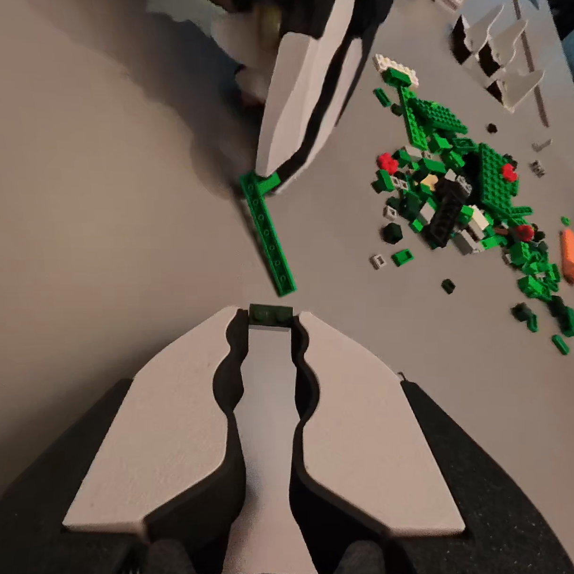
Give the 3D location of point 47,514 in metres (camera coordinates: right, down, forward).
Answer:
(-0.040, 0.038, 0.057)

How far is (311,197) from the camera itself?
236mm

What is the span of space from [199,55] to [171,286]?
0.503 ft

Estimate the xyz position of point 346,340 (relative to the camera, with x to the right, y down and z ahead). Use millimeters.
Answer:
(17, 16, 108)

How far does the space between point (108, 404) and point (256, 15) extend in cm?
17.7

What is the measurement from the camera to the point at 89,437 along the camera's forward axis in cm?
7.2

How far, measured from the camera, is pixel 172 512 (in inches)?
2.30

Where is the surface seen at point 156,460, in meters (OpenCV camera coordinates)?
(-0.025, 0.034, 0.068)

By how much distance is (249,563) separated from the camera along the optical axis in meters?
0.12

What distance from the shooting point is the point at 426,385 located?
8.43 inches

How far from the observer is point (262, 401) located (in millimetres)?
157

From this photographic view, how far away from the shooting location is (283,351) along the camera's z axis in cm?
17.5

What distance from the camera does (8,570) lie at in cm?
4.8

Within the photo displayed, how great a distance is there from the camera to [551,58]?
88.2cm
